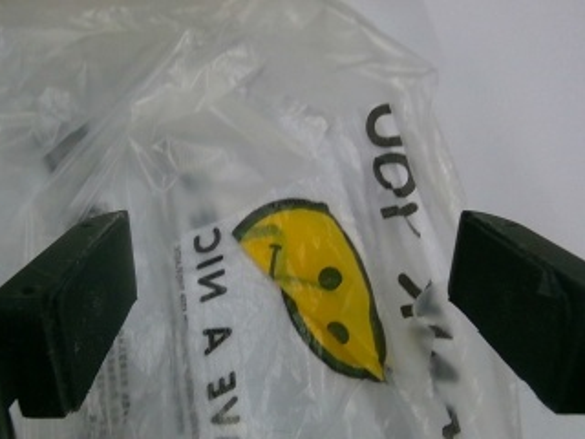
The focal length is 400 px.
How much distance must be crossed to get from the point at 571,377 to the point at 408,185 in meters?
0.155

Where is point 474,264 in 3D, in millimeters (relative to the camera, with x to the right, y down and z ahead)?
(41, 10, 92)

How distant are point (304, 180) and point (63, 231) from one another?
0.126m

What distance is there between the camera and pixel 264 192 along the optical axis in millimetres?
212

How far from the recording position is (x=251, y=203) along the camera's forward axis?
21.0cm

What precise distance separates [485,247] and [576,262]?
0.017m

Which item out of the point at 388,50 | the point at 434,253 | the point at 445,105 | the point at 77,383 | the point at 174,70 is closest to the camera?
the point at 77,383

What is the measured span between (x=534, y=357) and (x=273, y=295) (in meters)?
0.140

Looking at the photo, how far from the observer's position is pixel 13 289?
0.060m

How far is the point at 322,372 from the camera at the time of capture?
0.657 feet

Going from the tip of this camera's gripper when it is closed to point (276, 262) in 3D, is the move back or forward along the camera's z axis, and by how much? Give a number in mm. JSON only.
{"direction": "forward", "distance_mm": 92}

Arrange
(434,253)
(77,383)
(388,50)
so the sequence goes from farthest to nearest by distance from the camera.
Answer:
(434,253) > (388,50) > (77,383)

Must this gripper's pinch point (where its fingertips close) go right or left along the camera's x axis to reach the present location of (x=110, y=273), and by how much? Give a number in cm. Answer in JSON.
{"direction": "left", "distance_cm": 4.1}

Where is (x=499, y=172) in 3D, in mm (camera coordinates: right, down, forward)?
(121, -27, 239)

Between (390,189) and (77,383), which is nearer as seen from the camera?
(77,383)

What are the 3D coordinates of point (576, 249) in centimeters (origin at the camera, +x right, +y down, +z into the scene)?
(16.3, 1.7, 23.7)

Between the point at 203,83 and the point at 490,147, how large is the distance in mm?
170

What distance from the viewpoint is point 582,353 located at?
6.7 cm

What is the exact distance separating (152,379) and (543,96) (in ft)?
0.917

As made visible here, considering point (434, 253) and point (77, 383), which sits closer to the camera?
point (77, 383)

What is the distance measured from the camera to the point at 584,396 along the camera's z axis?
7.0cm

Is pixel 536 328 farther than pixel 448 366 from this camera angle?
No

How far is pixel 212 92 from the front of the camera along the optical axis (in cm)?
19.5

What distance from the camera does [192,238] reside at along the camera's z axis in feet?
0.664

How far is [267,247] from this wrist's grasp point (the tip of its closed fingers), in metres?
0.095

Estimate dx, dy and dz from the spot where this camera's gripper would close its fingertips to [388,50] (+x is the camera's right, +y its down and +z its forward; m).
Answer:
(0.035, -0.072, 0.044)

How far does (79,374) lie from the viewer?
0.069 m
